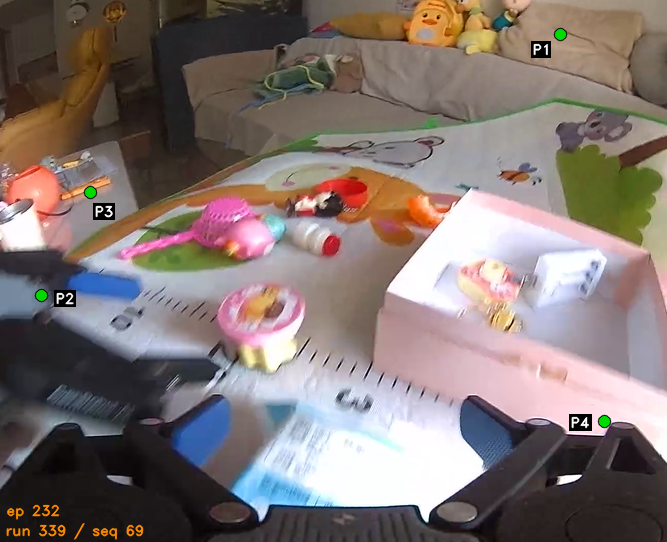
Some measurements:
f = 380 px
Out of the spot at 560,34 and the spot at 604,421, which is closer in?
The spot at 604,421.

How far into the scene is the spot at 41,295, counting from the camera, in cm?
Around 16.7 centimeters.

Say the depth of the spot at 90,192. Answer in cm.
Around 88.2 centimeters.

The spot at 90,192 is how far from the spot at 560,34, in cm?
Around 146.1 centimeters.

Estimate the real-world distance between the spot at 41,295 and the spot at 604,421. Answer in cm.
Around 32.7 centimeters.

